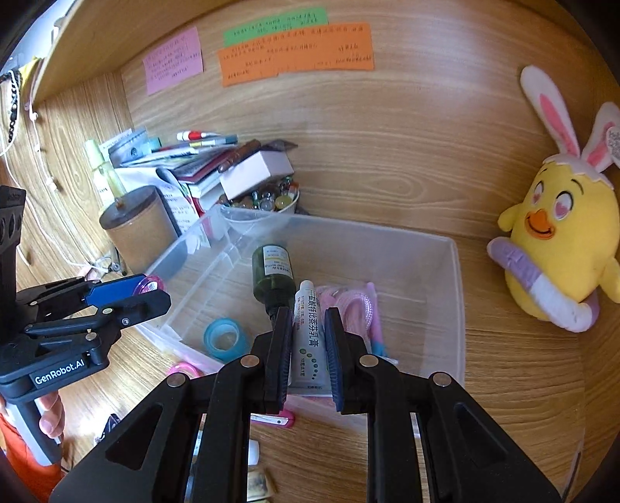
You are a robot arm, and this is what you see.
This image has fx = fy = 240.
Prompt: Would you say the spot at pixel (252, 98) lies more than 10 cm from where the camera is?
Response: Yes

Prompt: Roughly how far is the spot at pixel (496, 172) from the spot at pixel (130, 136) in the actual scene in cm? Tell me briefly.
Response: About 58.3 cm.

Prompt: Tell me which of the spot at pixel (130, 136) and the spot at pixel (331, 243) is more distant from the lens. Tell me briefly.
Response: the spot at pixel (130, 136)

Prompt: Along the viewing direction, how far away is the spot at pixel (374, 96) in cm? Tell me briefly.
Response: It's roughly 22.3 cm from the lens.

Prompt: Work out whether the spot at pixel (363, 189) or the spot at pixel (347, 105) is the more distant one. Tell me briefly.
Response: It's the spot at pixel (363, 189).

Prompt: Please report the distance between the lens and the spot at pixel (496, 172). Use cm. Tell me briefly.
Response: The camera is 21.6 cm from the spot at pixel (496, 172).

